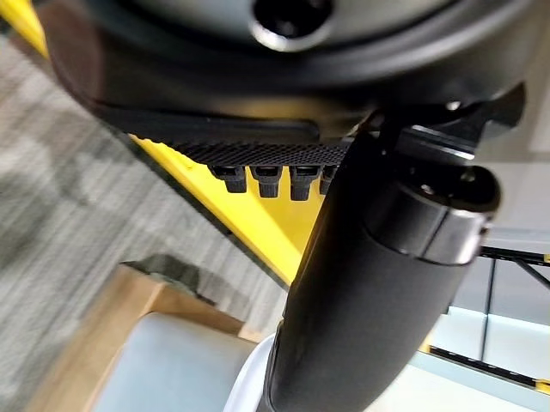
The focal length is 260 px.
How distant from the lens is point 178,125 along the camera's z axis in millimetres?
60

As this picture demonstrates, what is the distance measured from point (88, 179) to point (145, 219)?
5.91 inches

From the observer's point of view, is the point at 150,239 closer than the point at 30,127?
No

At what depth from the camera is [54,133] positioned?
0.488 m

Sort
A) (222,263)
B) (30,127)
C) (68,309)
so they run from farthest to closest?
(222,263) > (68,309) > (30,127)

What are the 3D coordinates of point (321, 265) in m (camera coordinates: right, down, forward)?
(0.009, 0.014, 0.070)

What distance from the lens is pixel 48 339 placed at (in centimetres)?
52.1

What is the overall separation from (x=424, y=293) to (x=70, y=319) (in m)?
0.722

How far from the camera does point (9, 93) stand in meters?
0.430

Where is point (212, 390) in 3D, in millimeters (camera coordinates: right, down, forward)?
(-101, 238, 353)

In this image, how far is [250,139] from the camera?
0.066 m

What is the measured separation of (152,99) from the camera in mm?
54

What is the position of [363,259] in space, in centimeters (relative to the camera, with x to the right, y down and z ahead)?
(1.8, 1.0, 6.1)

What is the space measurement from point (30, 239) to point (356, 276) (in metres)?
0.646

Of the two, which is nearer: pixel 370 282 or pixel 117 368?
pixel 370 282

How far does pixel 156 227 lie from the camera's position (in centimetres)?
67.8

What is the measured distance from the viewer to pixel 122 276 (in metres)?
0.585

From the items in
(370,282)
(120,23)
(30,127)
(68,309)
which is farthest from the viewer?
(68,309)

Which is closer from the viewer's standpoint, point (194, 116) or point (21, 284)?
point (194, 116)

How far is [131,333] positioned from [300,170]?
53.1cm

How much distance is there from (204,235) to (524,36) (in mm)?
829

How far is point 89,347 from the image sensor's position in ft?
1.675

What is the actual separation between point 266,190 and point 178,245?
646 mm
